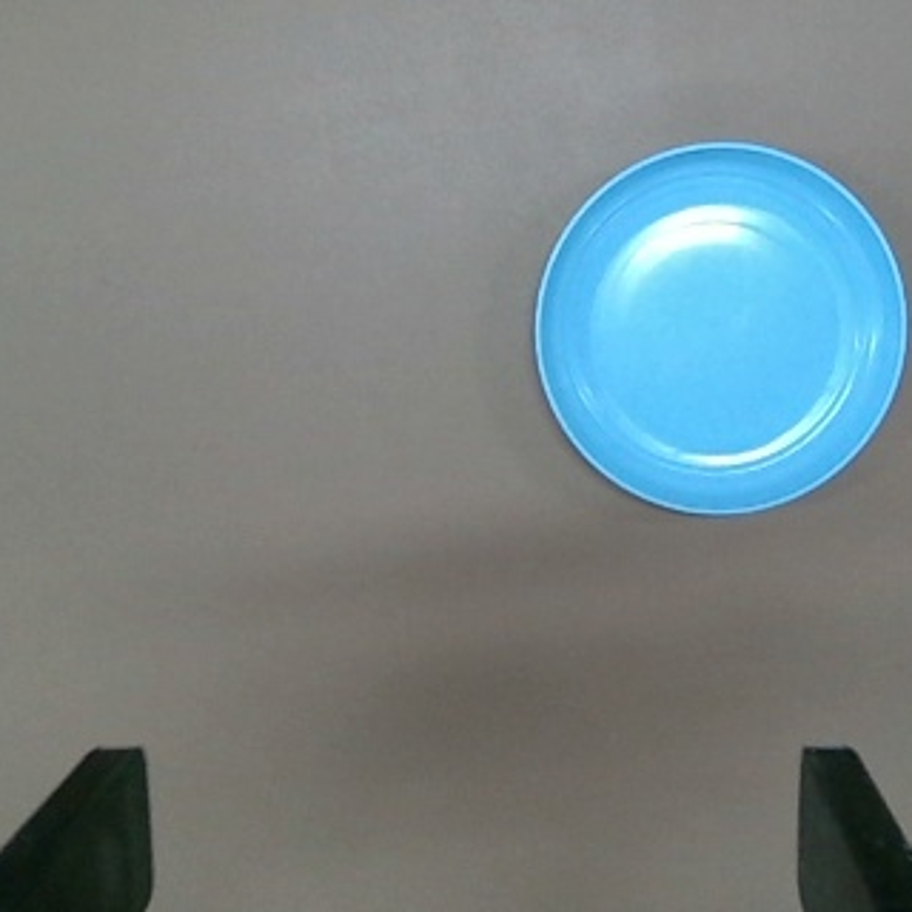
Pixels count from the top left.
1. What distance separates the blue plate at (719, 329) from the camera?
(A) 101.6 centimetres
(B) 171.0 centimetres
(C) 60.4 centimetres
C
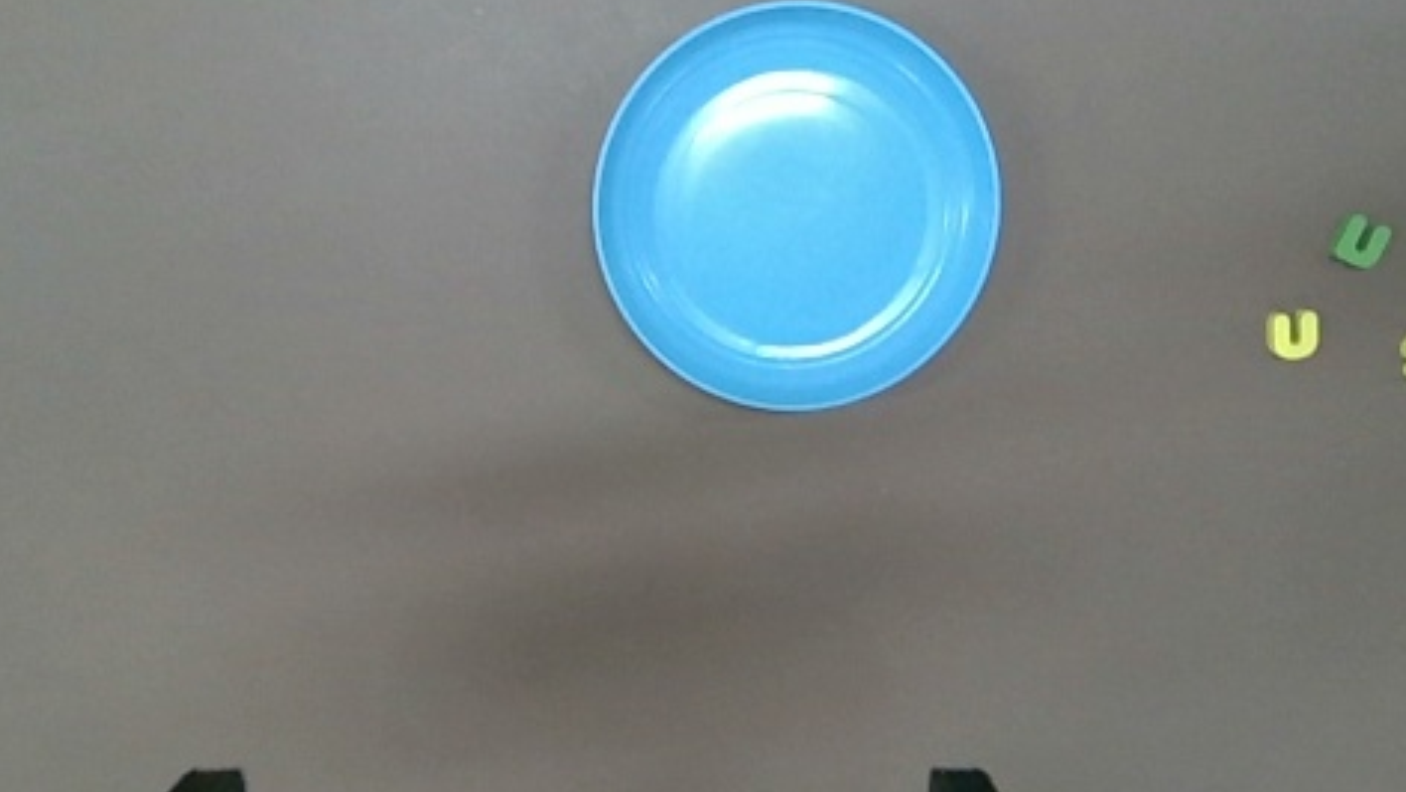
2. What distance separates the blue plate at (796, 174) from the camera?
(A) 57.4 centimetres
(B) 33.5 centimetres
A
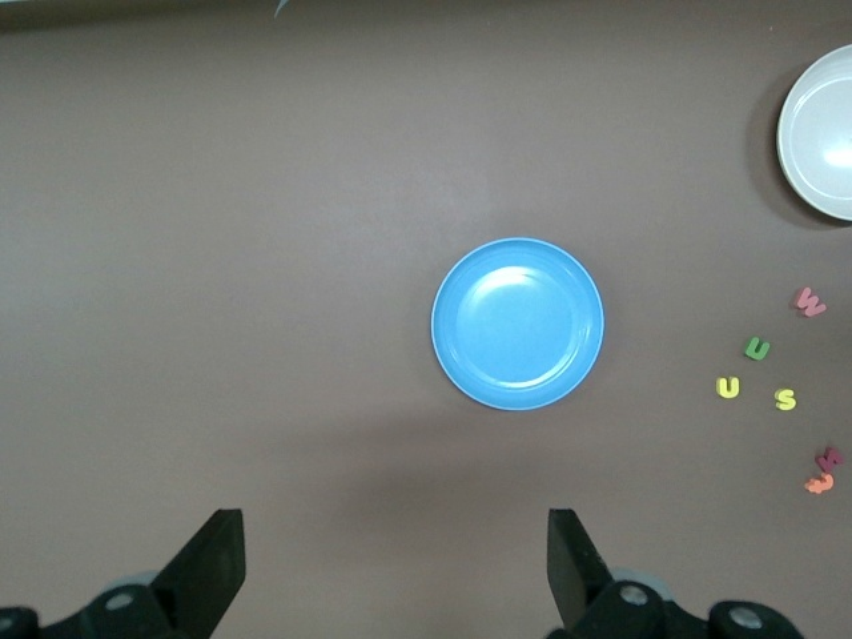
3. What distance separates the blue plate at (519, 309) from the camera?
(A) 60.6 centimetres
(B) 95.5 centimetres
A
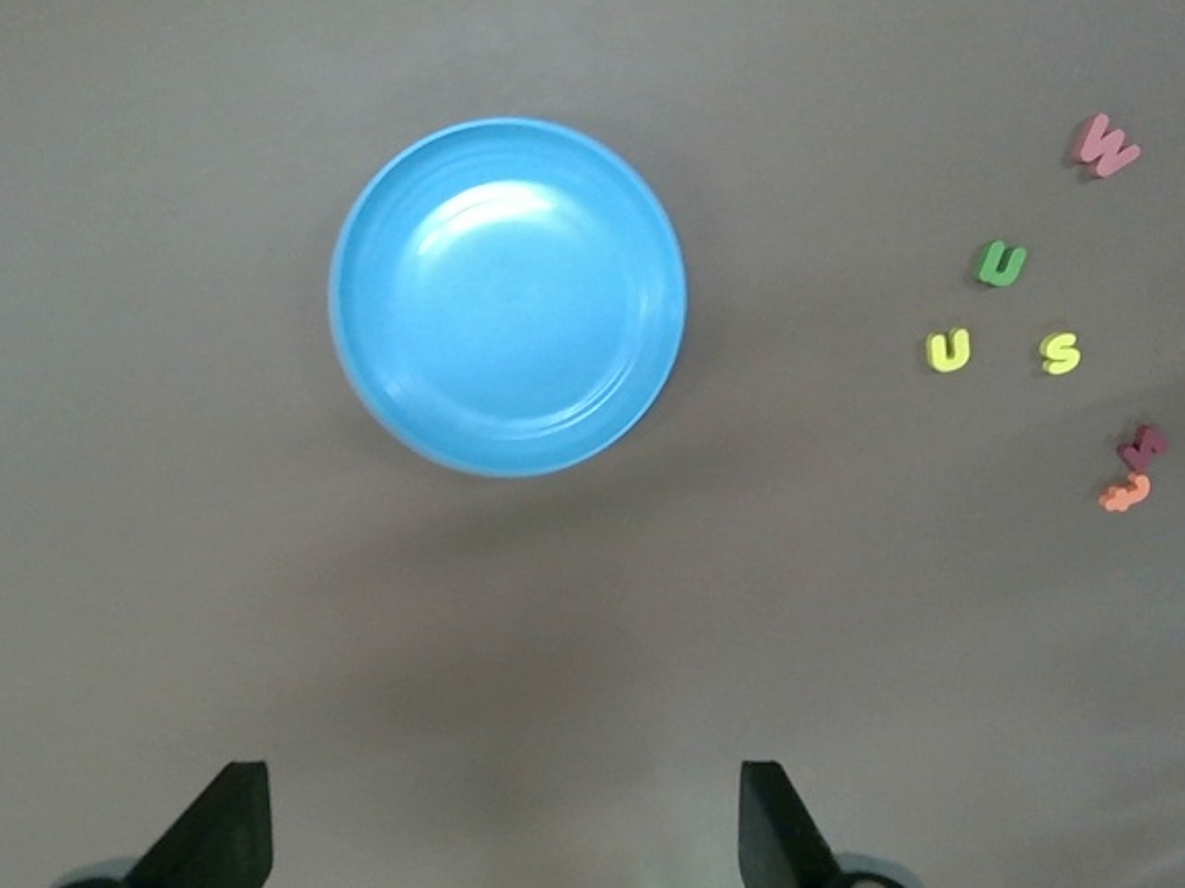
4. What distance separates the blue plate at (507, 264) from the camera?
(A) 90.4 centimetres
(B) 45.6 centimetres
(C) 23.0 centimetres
B
